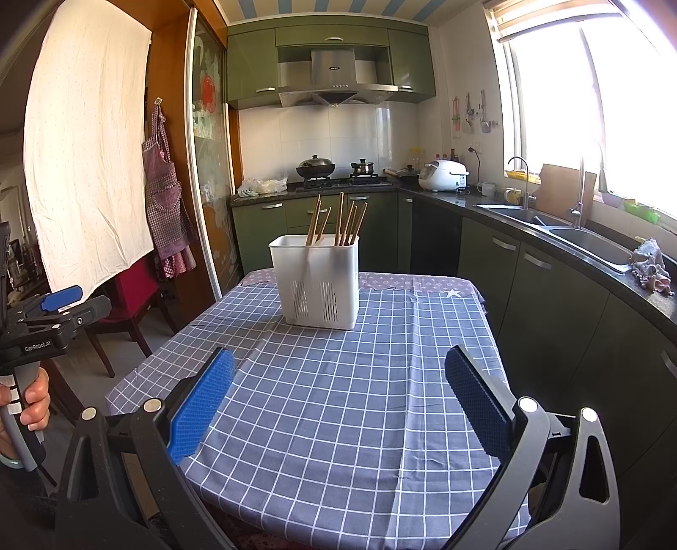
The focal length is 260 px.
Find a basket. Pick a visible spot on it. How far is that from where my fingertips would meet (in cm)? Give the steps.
Where the fingertips would meet: pixel (338, 351), depth ≈ 12.9 cm
Basket: pixel (318, 283), depth ≈ 42.9 cm
Forward = object depth - fingertip depth = 42.9 - 12.9 = 30.0 cm
Right of the fingertips ≈ -3.1 cm
Down from the fingertips ≈ -2.9 cm
Distance = √(forward² + right² + down²) = √(30.0² + (-3.1)² + (-2.9)²) = 30.3 cm
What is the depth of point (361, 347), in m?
0.415
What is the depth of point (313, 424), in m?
0.284
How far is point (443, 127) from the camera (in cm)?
183.1
